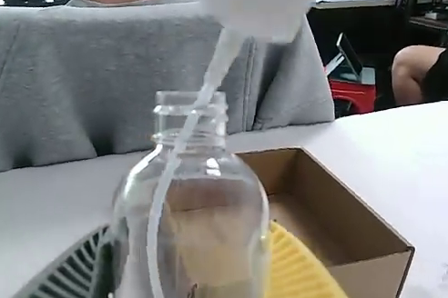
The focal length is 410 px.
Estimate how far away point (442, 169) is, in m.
0.442
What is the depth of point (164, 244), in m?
0.102
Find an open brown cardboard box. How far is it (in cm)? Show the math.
Pixel: (334, 217)
Opposite edges: (266, 150), (401, 294)
Span in the image = √((401 − 266)² + (294 − 150)²) = 197 px
Actual span ≈ 16.1 cm
Distance = focal length × actual span / span in the image = 410 × 16.1 / 197 = 33.5 cm
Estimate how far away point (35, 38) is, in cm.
38.9
